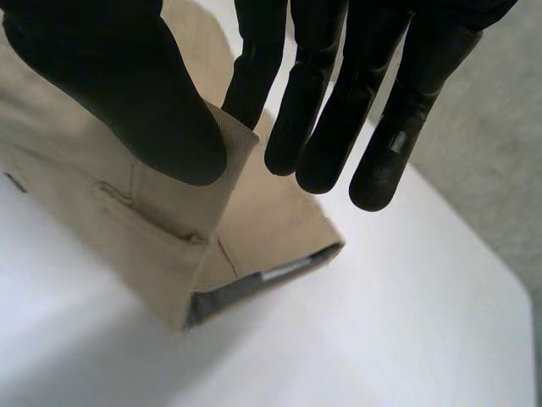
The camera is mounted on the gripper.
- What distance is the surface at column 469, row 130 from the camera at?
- 656 mm
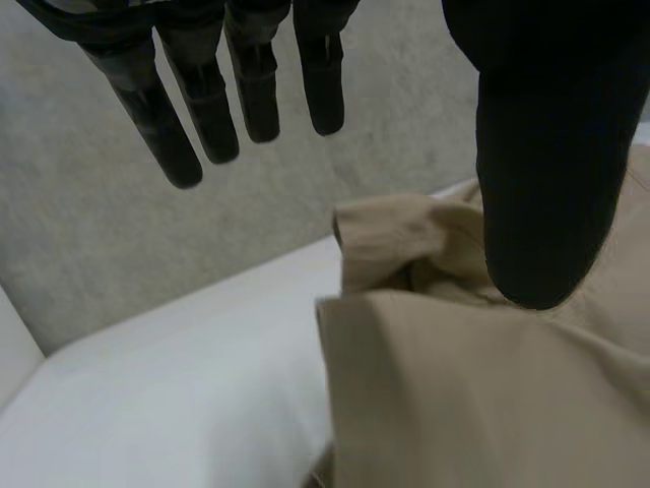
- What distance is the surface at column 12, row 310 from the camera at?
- 617 mm
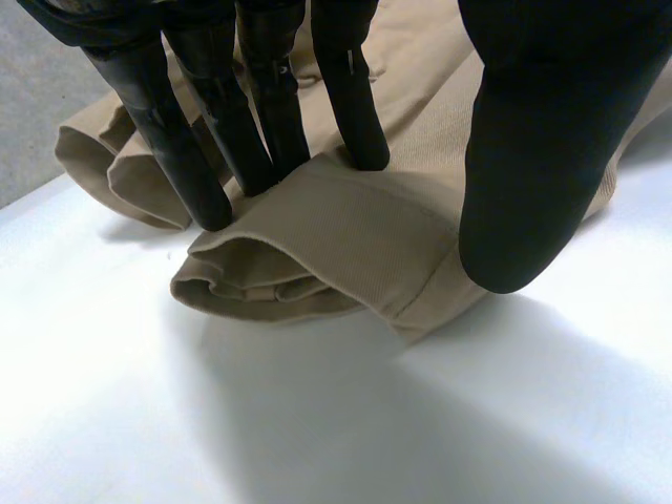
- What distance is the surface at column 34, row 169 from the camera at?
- 592 mm
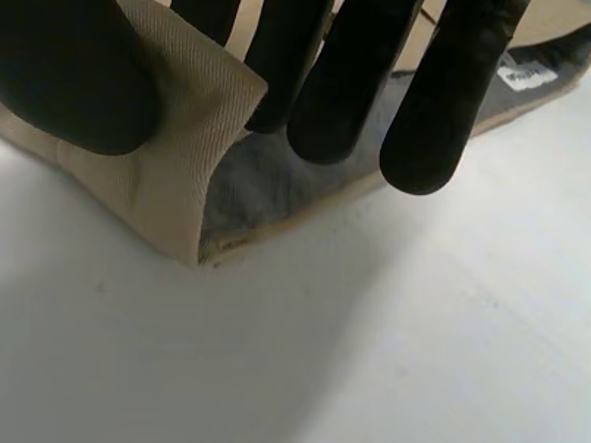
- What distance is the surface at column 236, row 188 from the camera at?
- 152 mm
